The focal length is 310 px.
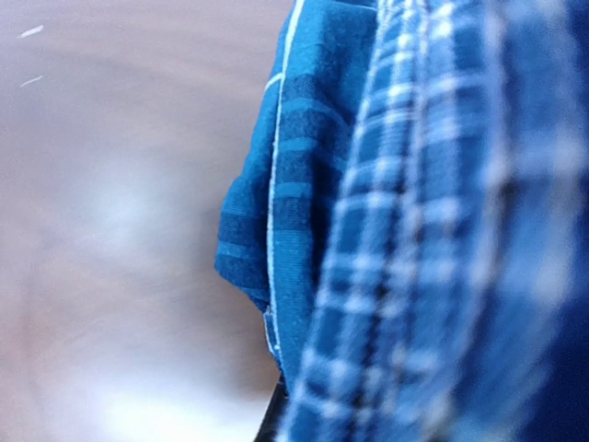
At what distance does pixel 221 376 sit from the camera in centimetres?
11.4

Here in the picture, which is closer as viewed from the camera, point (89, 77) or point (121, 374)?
point (121, 374)

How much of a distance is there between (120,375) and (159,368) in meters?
0.022

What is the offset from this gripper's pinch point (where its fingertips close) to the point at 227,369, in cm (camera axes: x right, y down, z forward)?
(-3.1, 0.7, 2.3)

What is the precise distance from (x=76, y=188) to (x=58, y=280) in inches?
1.79

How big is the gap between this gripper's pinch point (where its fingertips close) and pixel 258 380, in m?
0.031

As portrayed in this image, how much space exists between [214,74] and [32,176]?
0.372ft

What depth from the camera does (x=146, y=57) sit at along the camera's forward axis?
13.5 centimetres

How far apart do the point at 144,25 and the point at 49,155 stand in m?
0.089

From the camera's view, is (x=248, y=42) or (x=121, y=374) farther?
(x=248, y=42)

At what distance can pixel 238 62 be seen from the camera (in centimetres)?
13.5

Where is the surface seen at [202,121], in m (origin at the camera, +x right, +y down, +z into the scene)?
(-0.043, -0.044, 0.130)

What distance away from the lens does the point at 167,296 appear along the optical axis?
0.389ft

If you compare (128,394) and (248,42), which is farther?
(248,42)

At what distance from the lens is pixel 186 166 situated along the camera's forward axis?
0.416 ft

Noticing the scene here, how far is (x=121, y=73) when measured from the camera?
5.26 inches

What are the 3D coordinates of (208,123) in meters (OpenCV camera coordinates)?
(-0.040, -0.042, 0.130)

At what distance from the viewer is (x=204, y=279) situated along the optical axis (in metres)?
0.120

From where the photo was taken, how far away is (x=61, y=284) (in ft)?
0.383

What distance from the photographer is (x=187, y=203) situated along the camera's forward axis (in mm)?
124

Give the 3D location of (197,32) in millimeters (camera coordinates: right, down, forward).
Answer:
(-53, -98, 138)

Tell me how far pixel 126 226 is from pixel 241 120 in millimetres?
69

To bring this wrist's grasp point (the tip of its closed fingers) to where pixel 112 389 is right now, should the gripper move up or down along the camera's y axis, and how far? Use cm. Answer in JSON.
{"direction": "down", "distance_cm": 2.4}

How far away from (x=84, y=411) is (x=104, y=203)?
10.4cm
